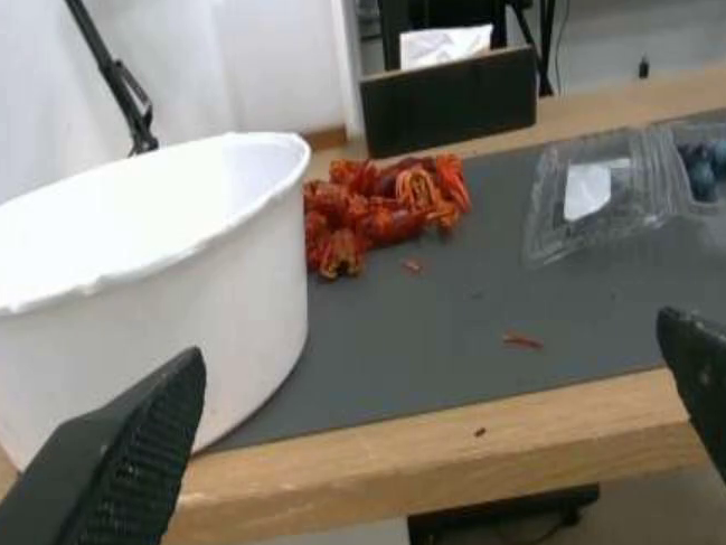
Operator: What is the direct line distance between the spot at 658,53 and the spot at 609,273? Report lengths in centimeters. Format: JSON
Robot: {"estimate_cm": 305.5}
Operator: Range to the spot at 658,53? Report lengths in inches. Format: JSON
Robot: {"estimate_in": 114.7}
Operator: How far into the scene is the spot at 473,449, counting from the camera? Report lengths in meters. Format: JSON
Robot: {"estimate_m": 0.258}
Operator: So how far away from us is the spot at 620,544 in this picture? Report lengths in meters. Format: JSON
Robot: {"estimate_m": 1.150}
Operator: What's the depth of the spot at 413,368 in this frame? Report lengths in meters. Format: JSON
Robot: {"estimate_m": 0.319}
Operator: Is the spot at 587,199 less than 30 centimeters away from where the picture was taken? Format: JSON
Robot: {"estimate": false}
